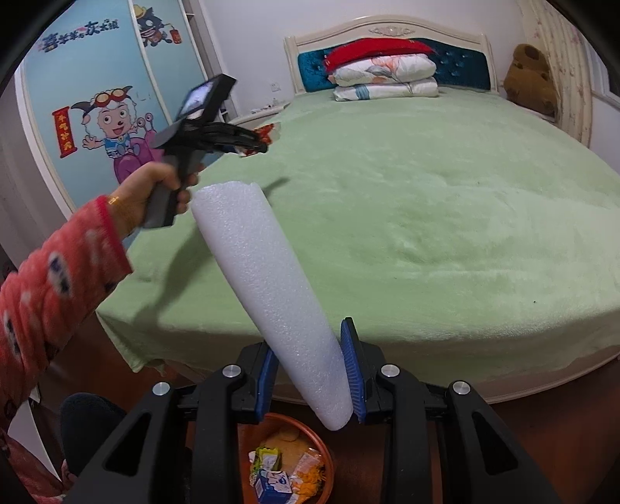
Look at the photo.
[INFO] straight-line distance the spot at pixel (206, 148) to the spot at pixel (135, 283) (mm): 289
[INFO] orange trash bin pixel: (324, 452)
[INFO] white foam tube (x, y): (267, 283)
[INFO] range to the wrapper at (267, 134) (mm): 281
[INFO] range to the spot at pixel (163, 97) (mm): 1040
